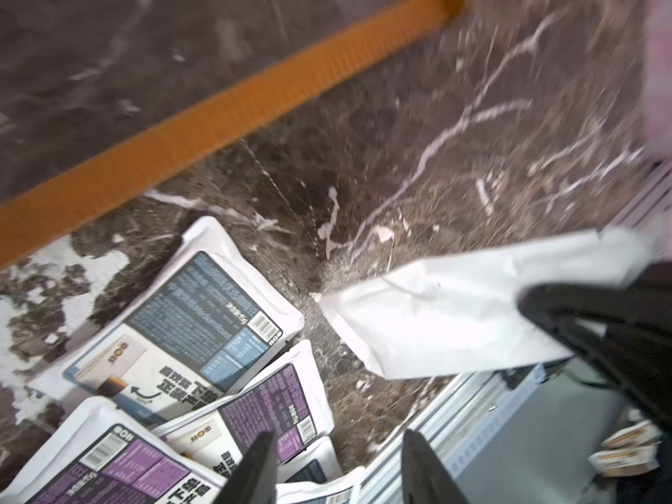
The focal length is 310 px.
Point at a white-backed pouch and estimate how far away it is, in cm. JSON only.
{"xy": [197, 335], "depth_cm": 18.4}
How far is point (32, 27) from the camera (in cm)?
13.0
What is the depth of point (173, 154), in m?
0.144
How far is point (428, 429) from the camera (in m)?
0.328
